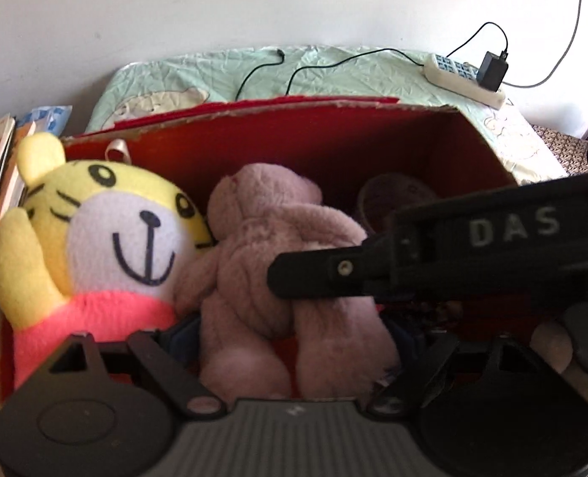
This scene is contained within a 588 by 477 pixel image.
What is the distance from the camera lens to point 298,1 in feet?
1.398

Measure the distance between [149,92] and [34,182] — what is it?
1.143 ft

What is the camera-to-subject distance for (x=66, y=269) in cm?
10.1

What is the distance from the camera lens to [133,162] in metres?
0.171

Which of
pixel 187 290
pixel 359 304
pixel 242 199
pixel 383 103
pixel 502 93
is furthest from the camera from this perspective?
pixel 502 93

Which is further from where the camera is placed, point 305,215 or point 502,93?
point 502,93

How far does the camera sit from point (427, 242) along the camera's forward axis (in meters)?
0.063

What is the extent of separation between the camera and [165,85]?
15.84 inches

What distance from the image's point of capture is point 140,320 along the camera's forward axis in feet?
0.366

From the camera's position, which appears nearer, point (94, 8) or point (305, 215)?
point (305, 215)

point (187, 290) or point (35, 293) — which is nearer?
point (35, 293)

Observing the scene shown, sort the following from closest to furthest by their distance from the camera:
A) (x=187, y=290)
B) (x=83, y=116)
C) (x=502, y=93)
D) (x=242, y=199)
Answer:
(x=187, y=290) < (x=242, y=199) < (x=502, y=93) < (x=83, y=116)

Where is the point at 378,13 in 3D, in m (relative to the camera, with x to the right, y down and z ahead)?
(0.159, -0.426, 0.464)

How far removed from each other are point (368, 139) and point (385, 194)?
6.5cm

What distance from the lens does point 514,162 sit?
379 mm

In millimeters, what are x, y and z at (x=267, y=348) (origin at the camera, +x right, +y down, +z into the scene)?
(-10, 41, 112)

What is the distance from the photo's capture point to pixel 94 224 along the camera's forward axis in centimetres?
11.2

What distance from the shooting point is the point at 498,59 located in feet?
1.255

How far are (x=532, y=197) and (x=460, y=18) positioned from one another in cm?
70.2

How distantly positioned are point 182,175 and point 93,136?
64 mm

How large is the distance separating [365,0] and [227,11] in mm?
250

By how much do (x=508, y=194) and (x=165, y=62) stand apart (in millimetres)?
557

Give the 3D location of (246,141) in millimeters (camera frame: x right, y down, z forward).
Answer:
(-29, -59, 185)
